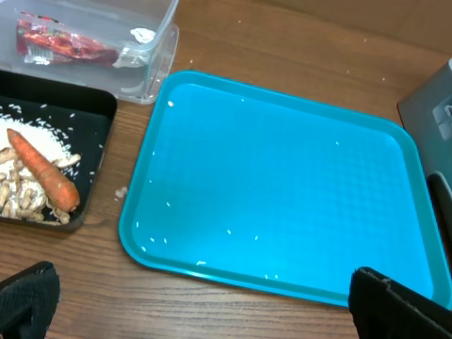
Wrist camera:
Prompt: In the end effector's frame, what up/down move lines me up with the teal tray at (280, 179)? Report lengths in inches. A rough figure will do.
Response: 5 down

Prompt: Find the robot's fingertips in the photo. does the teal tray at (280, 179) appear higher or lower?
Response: Higher.

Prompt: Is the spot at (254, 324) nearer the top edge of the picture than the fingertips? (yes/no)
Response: No.

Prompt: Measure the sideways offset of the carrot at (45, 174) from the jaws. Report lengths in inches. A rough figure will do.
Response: 7 left

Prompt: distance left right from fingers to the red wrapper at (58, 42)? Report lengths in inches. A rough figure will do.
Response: 8 left

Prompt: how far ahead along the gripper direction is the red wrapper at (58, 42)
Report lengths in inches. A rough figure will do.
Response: 15

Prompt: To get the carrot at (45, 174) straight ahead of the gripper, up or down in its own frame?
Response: down

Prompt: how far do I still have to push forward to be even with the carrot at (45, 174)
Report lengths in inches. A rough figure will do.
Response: 9

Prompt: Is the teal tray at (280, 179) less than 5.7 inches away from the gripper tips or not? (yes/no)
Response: No.

